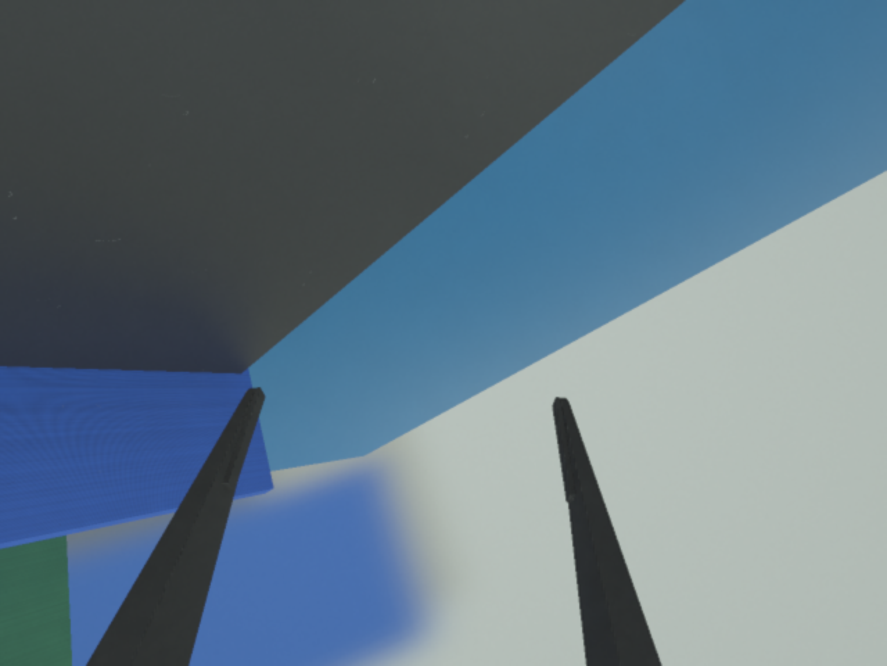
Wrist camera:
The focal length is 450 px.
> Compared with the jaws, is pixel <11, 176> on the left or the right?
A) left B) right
A
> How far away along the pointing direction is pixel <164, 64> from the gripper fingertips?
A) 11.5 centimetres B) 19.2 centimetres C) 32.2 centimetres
B
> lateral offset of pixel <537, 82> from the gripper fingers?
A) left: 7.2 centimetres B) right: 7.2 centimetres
B
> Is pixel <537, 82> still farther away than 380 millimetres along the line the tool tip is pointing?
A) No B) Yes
A
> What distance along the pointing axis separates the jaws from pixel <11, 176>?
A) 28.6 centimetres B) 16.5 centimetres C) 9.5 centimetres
B
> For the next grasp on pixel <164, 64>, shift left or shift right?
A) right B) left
B
